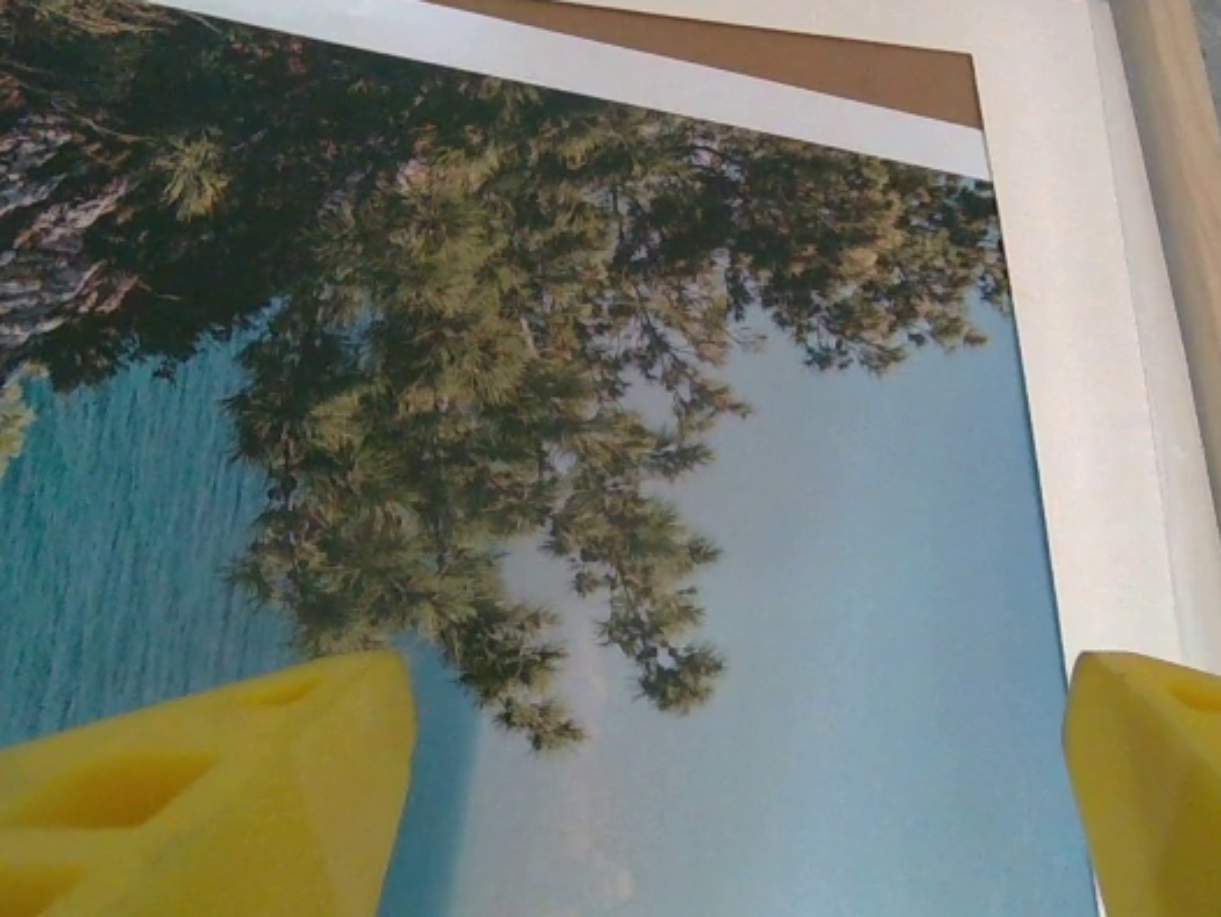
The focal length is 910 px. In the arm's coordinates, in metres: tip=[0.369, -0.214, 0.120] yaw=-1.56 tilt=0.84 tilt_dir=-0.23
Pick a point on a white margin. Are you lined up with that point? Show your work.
White margin: at (1052, 268)
Where the gripper would land if lowered vertically: (611, 706)
Error right in the image ≈ 0.113 m
Error up in the image ≈ 0.111 m
Image right, in the arm's axes = (cos(yaw), sin(yaw)) = (cos(-1.56), sin(-1.56)) = (0.011, -1.000)
Image up, in the arm's axes = (-sin(yaw), cos(yaw)) = (1.000, 0.011)
Move = error right × image right + error up × image up = 0.113 × (0.011, -1.000) + 0.111 × (1.000, 0.011) = (0.112, -0.112) m
Goal = tip + move = (0.369, -0.214) + (0.112, -0.112) = (0.481, -0.326) m
Distance to move = √(0.112² + (-0.112)²) = 0.158 m
Lined up (within 0.02 m)? 0.158 ≥ 0.02, so no
